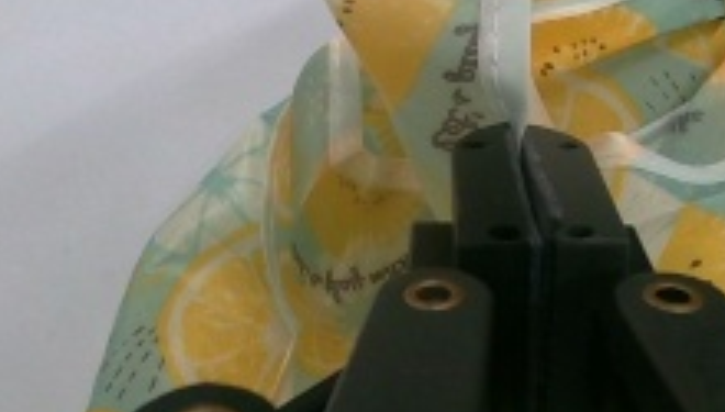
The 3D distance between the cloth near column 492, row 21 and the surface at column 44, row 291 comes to 0.133 m.
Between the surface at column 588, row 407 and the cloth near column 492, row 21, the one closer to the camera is the surface at column 588, row 407.
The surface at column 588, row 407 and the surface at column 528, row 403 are 0.007 m apart.
